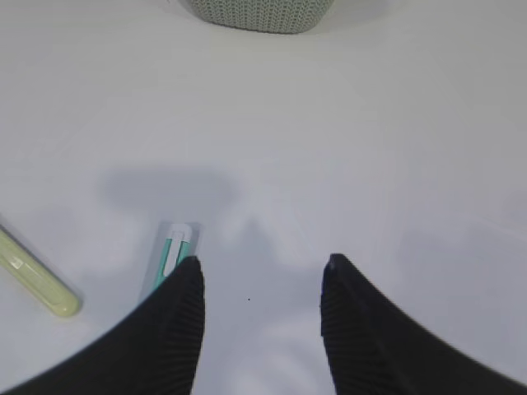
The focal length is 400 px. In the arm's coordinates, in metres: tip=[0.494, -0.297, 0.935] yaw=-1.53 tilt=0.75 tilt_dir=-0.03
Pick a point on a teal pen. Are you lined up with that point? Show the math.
Teal pen: pixel (174, 251)
Where the gripper would land if lowered vertically: (242, 294)
Offset right in the picture ≈ -0.045 m
Offset up in the picture ≈ 0.028 m
Picture right, in the arm's axes = (cos(yaw), sin(yaw)) = (cos(-1.53), sin(-1.53)) = (0.041, -0.999)
Picture up, in the arm's axes = (-sin(yaw), cos(yaw)) = (0.999, 0.041)
Move = offset right × picture right + offset up × picture up = -0.045 × (0.041, -0.999) + 0.028 × (0.999, 0.041) = (0.026, 0.046) m
New position = tip + move = (0.494, -0.297) + (0.026, 0.046) = (0.520, -0.251) m
Distance to move = √(0.026² + 0.046²) = 0.053 m
Lined up (within 0.02 m)? 0.053 ≥ 0.02, so no
